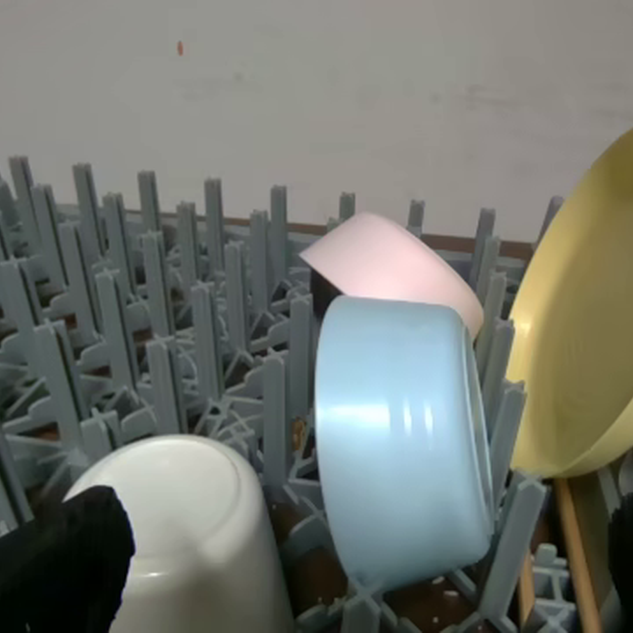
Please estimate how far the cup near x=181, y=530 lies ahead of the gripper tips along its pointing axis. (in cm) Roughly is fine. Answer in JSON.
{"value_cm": 4}
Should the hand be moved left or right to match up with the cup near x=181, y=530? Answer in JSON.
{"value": "left"}
